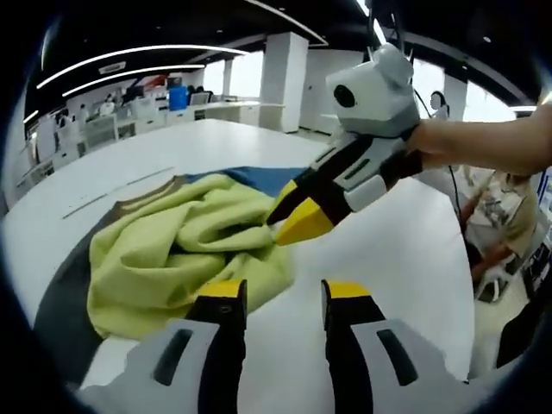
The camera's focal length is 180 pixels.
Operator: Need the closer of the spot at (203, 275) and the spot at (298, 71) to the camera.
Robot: Of the spot at (203, 275) and the spot at (298, 71), the camera is closer to the spot at (203, 275).
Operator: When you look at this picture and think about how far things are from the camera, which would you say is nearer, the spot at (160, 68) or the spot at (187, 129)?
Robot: Comparing the spot at (160, 68) with the spot at (187, 129), the nearer to the camera is the spot at (187, 129).
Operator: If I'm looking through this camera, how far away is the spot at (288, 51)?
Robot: The spot at (288, 51) sits 3114 mm from the camera.
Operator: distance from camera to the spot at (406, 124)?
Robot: The spot at (406, 124) appears at a camera distance of 111 mm.
